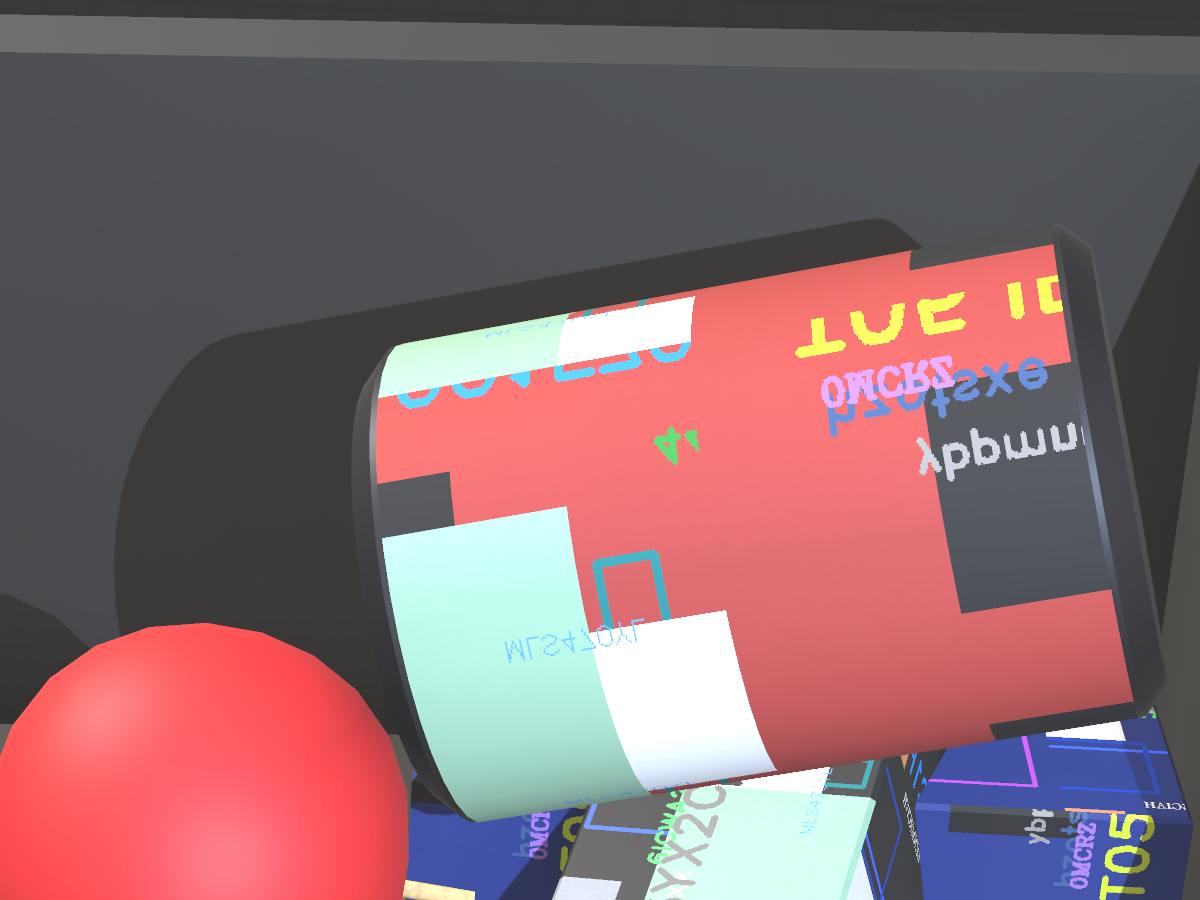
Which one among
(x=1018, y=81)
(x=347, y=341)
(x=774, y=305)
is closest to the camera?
(x=774, y=305)

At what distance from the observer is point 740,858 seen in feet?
1.656

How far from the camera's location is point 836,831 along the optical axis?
504mm

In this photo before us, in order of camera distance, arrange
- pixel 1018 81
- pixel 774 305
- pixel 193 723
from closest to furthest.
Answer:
pixel 193 723 < pixel 774 305 < pixel 1018 81

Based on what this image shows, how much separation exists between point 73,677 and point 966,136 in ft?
0.662

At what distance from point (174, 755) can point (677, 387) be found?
0.090m

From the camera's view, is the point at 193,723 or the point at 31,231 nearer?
the point at 193,723

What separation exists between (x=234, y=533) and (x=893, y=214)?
14.8 centimetres

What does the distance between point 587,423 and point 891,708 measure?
0.059 m

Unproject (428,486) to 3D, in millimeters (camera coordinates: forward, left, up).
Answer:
(476, 24, -5)

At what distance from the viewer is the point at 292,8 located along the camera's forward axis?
2.584 m

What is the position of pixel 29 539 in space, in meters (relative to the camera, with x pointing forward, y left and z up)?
(0.654, 0.112, -0.018)

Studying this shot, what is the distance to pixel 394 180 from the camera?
23.31 inches

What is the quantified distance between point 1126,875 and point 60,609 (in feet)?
0.773

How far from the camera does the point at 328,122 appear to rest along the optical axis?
58.4cm

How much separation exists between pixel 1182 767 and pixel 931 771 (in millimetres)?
101

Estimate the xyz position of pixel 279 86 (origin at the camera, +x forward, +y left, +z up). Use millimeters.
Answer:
(580, 56, 63)

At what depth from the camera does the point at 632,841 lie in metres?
0.512

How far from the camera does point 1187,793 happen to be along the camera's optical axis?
0.614 m

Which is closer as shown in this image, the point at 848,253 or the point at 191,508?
the point at 848,253

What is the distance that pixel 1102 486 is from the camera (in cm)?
45.8

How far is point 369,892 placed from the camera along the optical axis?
45.2 cm

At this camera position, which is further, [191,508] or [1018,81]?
[191,508]
